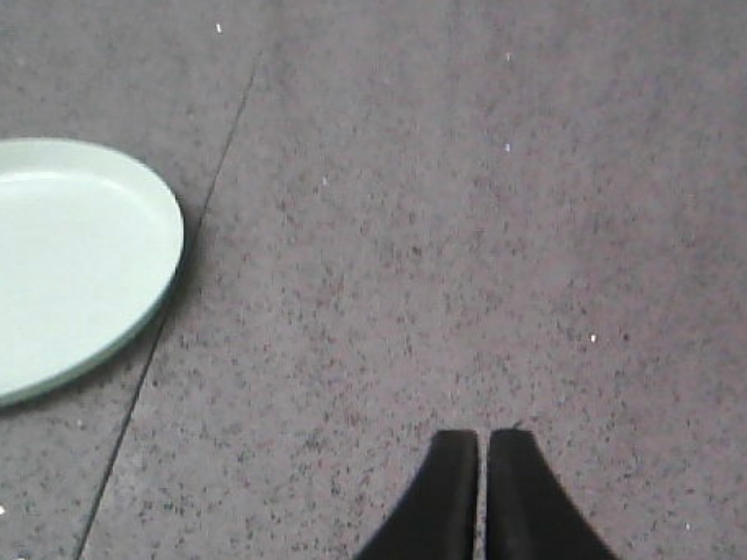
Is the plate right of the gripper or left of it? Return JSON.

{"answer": "left"}

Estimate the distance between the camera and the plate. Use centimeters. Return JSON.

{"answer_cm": 42.3}

